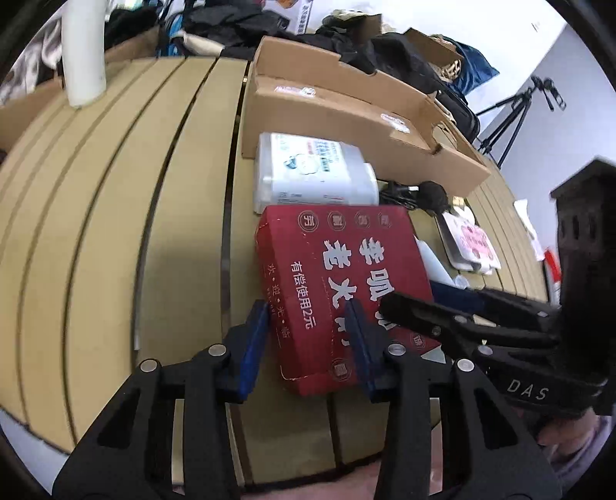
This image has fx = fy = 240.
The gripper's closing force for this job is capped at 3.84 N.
Input: Which is closest to the camera between pixel (188, 167) and pixel (306, 59)? Tell me briefly.
Output: Should be pixel (188, 167).
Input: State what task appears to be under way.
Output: Grasping an item from the table
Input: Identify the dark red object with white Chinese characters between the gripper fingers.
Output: It is a dark red box-shaped package with white Chinese printing.
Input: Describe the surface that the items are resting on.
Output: A tan slatted tabletop
Input: Tell me which of the open cardboard tray at pixel (347, 112) and the slatted tan tabletop at pixel (116, 231) sits nearer to the lens. Tell me briefly.
Output: The slatted tan tabletop is the nearer one.
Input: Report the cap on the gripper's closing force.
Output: 3.84 N
